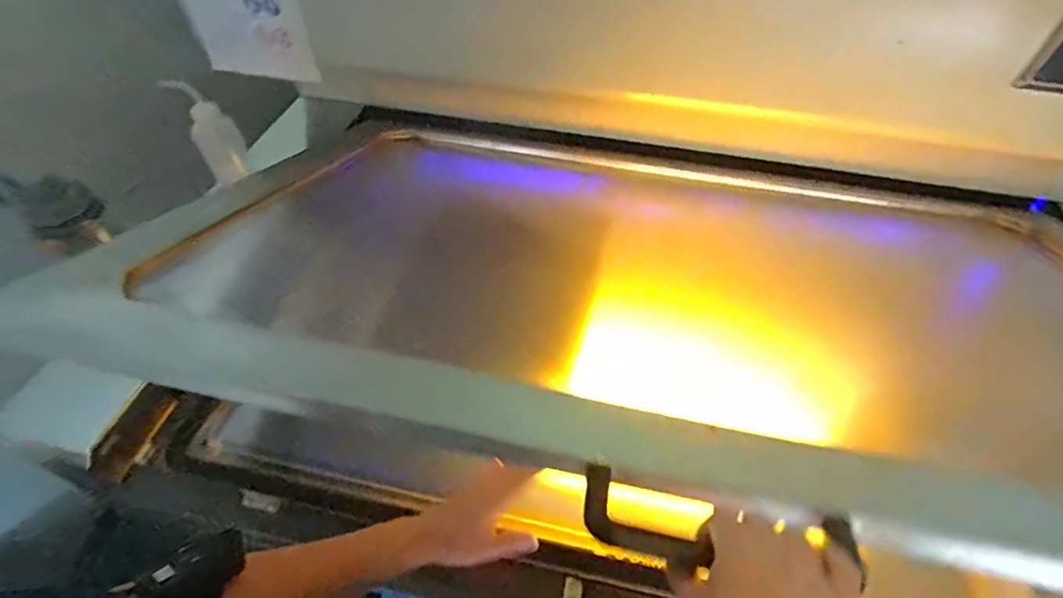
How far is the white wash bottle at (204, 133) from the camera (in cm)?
95.0
